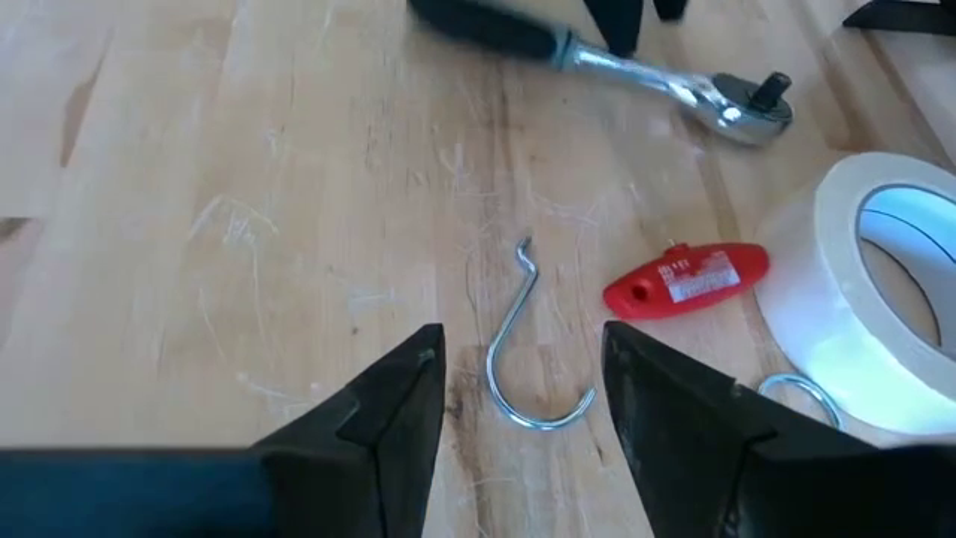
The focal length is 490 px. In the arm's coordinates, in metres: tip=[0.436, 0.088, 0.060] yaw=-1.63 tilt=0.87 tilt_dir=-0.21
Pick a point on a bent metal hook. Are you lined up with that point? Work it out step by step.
Bent metal hook: at (492, 365)
Spot straight below the gripper: (474, 411)
Offset right in the image ≈ 0.006 m
Offset up in the image ≈ 0.015 m
Image right, in the arm's axes = (cos(yaw), sin(yaw)) = (cos(-1.63), sin(-1.63)) = (-0.059, -0.998)
Image up, in the arm's axes = (-sin(yaw), cos(yaw)) = (0.998, -0.059)
Move = offset right × image right + offset up × image up = 0.006 × (-0.059, -0.998) + 0.015 × (0.998, -0.059) = (0.015, -0.007) m
New position = tip + move = (0.436, 0.088) + (0.015, -0.007) = (0.451, 0.081) m
Length of the move = √(0.015² + (-0.007)²) = 0.017 m
Lined up (within 0.02 m)? 0.017 < 0.02, so yes
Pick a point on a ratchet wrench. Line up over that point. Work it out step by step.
Ratchet wrench: at (599, 56)
Spot straight below the gripper: (474, 411)
Offset right in the image ≈ 0.059 m
Offset up in the image ≈ 0.169 m
Image right, in the arm's axes = (cos(yaw), sin(yaw)) = (cos(-1.63), sin(-1.63)) = (-0.059, -0.998)
Image up, in the arm's axes = (-sin(yaw), cos(yaw)) = (0.998, -0.059)
Move = offset right × image right + offset up × image up = 0.059 × (-0.059, -0.998) + 0.169 × (0.998, -0.059) = (0.165, -0.069) m
New position = tip + move = (0.436, 0.088) + (0.165, -0.069) = (0.601, 0.019) m
Length of the move = √(0.165² + (-0.069)²) = 0.179 m
Lined up to begin with (within 0.02 m)? 0.179 ≥ 0.02, so no
